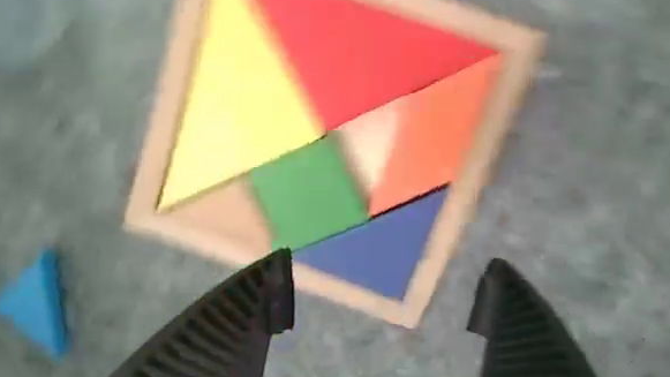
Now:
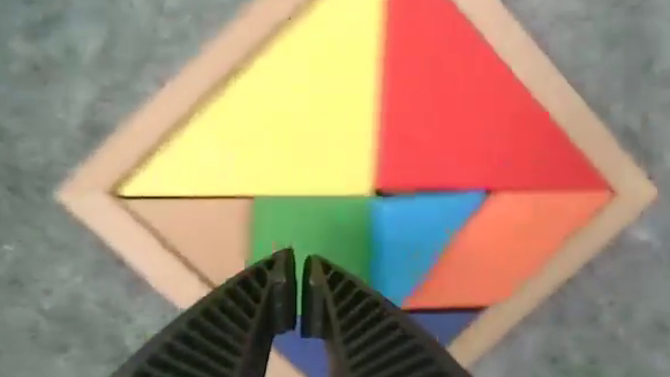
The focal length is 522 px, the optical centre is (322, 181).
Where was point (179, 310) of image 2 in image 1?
hidden
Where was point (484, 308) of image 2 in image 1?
[459, 182]
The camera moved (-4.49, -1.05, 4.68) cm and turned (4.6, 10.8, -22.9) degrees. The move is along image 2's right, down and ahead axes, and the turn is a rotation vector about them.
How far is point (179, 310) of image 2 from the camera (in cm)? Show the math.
In image 1: hidden, so can't triangulate
Depth by eye ≈ 16.4 cm
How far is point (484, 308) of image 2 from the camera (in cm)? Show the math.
In image 1: (459, 182)
Lens distortion: small
Without the rotation = (459, 182) rotated by (-4.6, -10.8, 22.9) degrees = (342, 255)
Disparity in x = 342 - 484 = -142 px
Pixels from centre = 342 - 322 = 20 px
Depth = (focal length * move right - pixels from centre * move ahead) / disparity = (522 * (-4.49) - 20 * 4.68) / (-142) = (-2343.78 - 93.6) / (-142) = -2437.38 / (-142) = 17.2 cm
